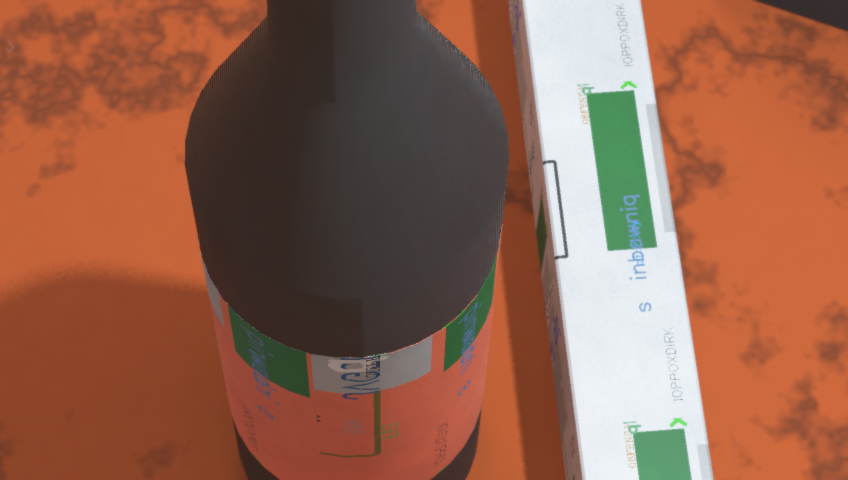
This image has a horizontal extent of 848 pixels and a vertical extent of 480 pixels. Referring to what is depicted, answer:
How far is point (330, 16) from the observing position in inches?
16.38

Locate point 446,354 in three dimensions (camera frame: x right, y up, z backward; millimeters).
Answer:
(6, -29, -536)

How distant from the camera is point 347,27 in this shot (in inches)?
16.52

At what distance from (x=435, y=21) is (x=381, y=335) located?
0.806 ft

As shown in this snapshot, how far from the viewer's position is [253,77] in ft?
1.50

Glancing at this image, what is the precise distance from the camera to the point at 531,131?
27.01 inches

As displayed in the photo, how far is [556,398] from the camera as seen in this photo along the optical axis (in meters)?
0.67

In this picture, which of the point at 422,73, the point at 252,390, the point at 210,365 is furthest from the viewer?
the point at 210,365

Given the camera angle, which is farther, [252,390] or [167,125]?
[167,125]

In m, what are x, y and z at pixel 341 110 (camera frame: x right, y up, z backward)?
(-0.017, 0.027, -0.446)

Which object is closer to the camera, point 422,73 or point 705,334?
point 422,73

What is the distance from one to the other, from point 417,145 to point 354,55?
0.123 feet

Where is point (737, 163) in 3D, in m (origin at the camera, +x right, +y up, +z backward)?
(0.104, 0.025, -0.708)

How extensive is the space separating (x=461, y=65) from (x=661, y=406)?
179 millimetres

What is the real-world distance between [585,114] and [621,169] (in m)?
0.02

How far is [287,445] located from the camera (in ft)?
1.92

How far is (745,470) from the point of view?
66.2cm

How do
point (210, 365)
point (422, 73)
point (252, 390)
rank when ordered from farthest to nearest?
point (210, 365) > point (252, 390) > point (422, 73)

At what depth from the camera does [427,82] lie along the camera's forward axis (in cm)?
45.6

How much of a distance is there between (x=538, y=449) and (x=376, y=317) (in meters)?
0.18

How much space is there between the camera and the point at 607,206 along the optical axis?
0.65 m

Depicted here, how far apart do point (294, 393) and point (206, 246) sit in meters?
0.06
